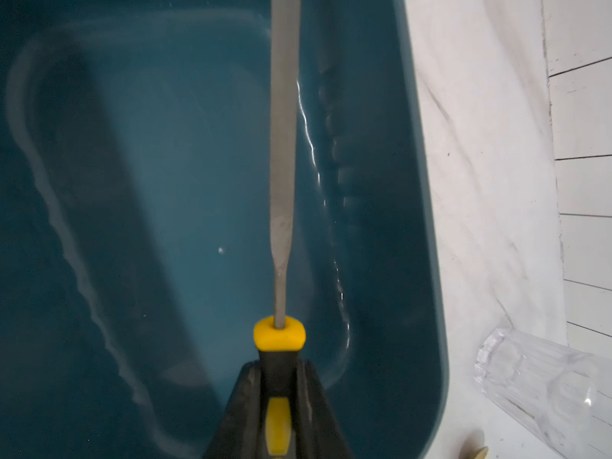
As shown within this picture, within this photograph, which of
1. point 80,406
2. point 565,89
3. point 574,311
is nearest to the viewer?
point 80,406

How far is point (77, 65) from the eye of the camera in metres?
0.102

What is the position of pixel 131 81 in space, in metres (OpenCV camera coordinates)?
(-0.082, -0.064, 0.112)

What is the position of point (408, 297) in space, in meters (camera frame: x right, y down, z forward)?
(0.052, 0.033, 0.139)

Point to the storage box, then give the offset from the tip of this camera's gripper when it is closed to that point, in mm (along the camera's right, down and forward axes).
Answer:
[423, 199], offset (58, -63, 19)

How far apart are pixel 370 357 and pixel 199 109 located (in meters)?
0.174

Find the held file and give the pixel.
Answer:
(284, 159)

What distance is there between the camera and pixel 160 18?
11.3 centimetres

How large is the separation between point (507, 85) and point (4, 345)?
0.348 m

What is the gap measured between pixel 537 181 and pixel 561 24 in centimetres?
12.6

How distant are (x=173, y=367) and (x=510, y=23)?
0.349m

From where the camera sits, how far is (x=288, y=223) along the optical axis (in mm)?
77

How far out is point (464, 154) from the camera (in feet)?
0.738

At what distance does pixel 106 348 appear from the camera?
0.118 metres

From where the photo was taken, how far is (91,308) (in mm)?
113

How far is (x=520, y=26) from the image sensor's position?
0.240m

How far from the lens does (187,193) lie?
12.8 centimetres

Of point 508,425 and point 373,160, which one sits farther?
point 508,425

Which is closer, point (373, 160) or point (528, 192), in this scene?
point (373, 160)
